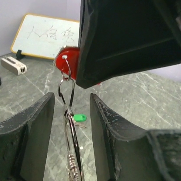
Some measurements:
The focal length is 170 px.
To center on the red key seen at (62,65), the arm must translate left.
